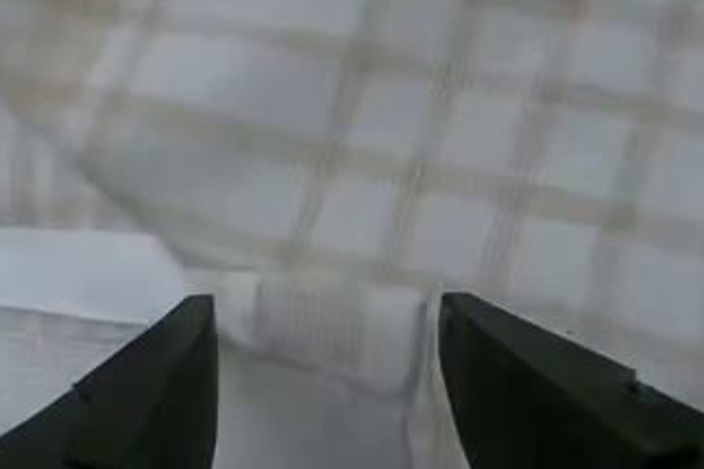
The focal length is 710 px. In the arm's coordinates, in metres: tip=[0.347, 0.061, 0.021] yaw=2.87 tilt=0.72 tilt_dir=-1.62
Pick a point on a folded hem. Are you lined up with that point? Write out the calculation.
Folded hem: pixel (308, 317)
Spot straight below the gripper: (338, 357)
Offset right in the picture ≈ -0.005 m
Offset up in the picture ≈ 0.008 m
Picture right, in the arm's axes = (cos(yaw), sin(yaw)) = (cos(2.87), sin(2.87)) = (-0.963, 0.268)
Picture up, in the arm's axes = (-sin(yaw), cos(yaw)) = (-0.268, -0.963)
Move = offset right · picture right + offset up · picture up = -0.005 · (-0.963, 0.268) + 0.008 · (-0.268, -0.963) = (0.003, -0.009) m
New position = tip + move = (0.347, 0.061) + (0.003, -0.009) = (0.350, 0.052) m
Length of the move = √(0.003² + (-0.009)²) = 0.009 m
Lined up (within 0.02 m)? 0.009 < 0.02, so yes
